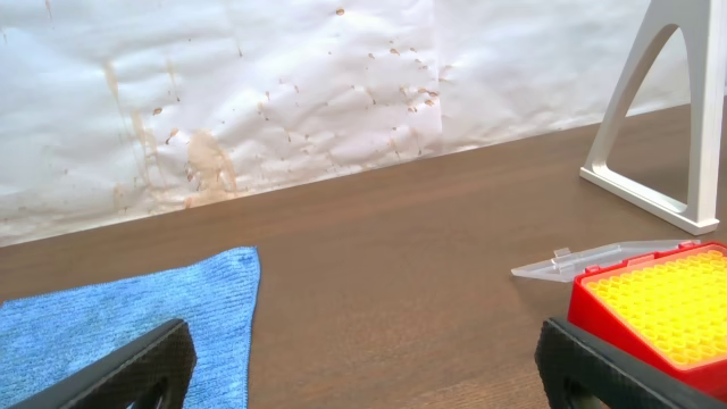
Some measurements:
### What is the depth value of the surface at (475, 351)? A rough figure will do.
11 in.

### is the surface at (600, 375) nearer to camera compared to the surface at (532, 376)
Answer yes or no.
Yes.

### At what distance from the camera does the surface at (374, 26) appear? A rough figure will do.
22 in.

